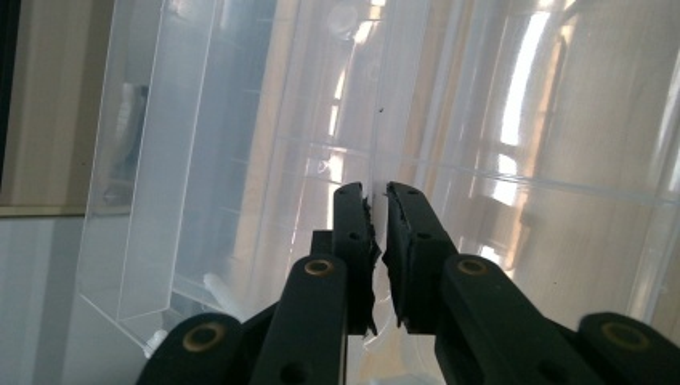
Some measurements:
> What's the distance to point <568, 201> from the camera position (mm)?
Point <568, 201> sits about 227mm away.
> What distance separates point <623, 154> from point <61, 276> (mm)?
Just about 1375mm.
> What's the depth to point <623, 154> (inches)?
Roughly 8.3in from the viewpoint.
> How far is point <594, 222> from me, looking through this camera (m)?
The camera is 0.219m from point <594, 222>.
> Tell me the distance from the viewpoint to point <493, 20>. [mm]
Maybe 253mm.
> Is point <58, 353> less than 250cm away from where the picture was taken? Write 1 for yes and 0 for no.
1
